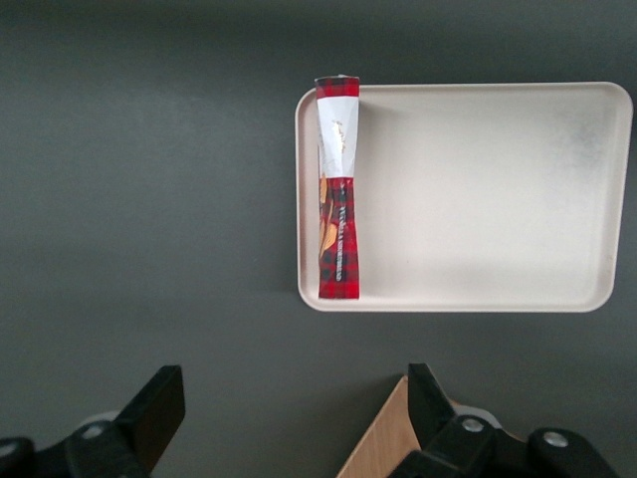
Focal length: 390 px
1. At which pixel can you see the tray, and how far away, in cm?
(478,190), 45 cm
2. Find the distance between point (504,45) and the camera. A rough figure will do.
Around 43 cm.
3. Along the viewing direction, how far away is point (12,243)? A rough figure will do.
It's roughly 49 cm from the lens.
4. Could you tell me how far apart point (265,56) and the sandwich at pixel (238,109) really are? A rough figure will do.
I don't see any sandwich in this image.
